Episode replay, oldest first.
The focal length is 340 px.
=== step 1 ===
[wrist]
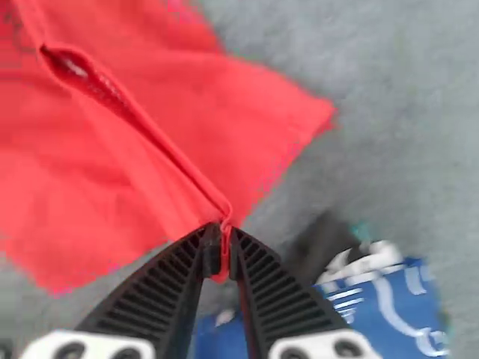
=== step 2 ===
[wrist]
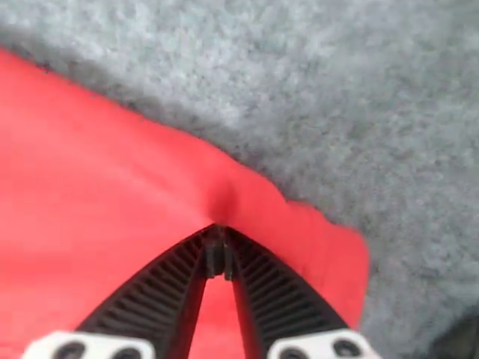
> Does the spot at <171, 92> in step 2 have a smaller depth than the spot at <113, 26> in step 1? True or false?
True.
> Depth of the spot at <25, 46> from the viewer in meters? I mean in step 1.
0.208m.
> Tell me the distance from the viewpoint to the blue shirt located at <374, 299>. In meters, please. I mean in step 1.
0.230m.
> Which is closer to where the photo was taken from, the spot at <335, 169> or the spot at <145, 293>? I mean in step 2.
The spot at <145, 293>.
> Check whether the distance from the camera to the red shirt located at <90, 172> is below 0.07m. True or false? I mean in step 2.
False.
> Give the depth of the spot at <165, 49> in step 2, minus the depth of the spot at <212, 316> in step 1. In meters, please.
-0.179m.
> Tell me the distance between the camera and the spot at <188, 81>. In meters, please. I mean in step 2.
0.108m.
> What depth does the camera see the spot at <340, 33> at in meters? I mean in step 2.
0.100m.
